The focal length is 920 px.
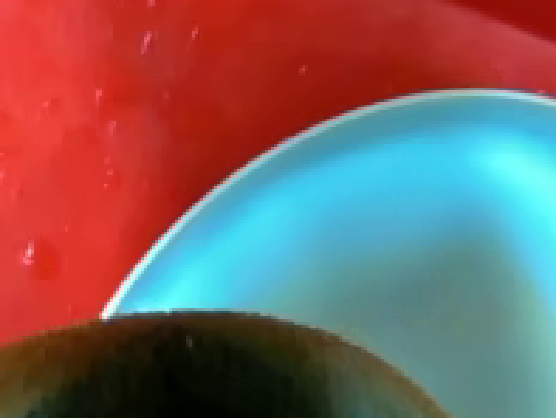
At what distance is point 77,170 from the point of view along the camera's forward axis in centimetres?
18.2

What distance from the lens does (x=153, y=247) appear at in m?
0.190

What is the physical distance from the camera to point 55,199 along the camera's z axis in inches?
7.13

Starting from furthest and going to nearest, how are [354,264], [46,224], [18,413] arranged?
[354,264], [46,224], [18,413]

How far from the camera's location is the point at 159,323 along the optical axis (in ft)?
0.274

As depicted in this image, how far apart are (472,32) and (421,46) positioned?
0.013 meters

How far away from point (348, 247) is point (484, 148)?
37 mm

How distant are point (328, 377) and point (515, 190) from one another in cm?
14.5

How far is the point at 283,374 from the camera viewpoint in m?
0.079

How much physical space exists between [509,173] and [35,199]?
10.6 cm

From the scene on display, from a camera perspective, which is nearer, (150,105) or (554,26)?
(150,105)

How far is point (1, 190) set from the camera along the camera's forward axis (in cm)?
17.7

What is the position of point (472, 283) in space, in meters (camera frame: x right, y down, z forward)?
(0.045, 0.018, 0.220)

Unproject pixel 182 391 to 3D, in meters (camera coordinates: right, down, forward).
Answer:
(-0.008, 0.015, 0.076)

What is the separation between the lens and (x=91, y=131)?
0.182 metres

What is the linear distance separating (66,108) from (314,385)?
115 millimetres

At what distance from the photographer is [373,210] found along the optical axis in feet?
0.672

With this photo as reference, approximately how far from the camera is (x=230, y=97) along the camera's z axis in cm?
19.2

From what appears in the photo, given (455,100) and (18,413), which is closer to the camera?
(18,413)

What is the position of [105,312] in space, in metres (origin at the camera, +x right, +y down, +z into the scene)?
(-0.036, 0.021, 0.185)

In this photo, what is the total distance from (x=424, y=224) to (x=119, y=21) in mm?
81

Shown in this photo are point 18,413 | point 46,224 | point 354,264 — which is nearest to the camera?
point 18,413

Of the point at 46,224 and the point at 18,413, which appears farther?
the point at 46,224
